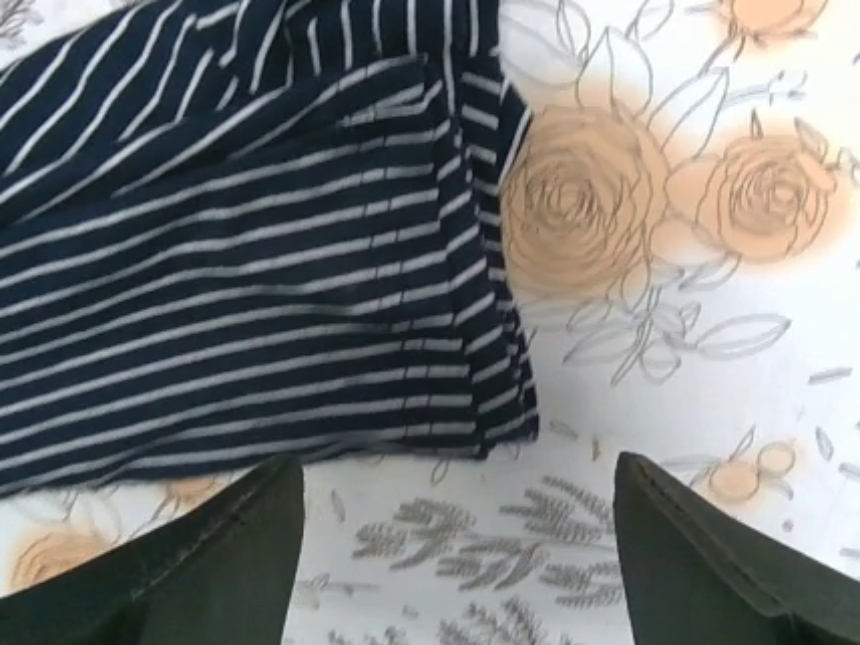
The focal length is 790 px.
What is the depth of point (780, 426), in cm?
18.3
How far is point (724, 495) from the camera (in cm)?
19.1
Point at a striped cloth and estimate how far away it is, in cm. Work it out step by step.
Position in the image: (193, 244)
Edge pixels: (135, 8), (194, 474)
Size in the image = sqrt((194 - 135)**2 + (474 - 8)**2) = 470 px
Real size ~ 10.4 cm
Distance = focal length * real size / size in the image = 790 * 10.4 / 470 = 17.5 cm
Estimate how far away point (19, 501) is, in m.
0.212
